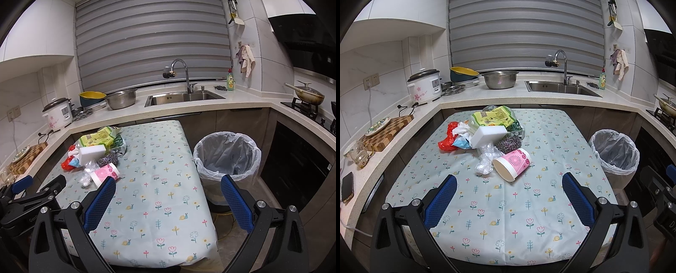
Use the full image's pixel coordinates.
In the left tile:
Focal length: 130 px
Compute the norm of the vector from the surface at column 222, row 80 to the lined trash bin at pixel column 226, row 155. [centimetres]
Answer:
around 106.0 centimetres
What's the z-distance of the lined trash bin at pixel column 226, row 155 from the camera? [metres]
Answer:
around 0.556 metres
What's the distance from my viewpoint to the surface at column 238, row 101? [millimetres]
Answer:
around 753 millimetres
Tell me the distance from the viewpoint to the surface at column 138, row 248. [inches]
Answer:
around 7.5 inches
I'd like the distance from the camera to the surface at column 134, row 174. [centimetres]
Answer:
around 39.2 centimetres
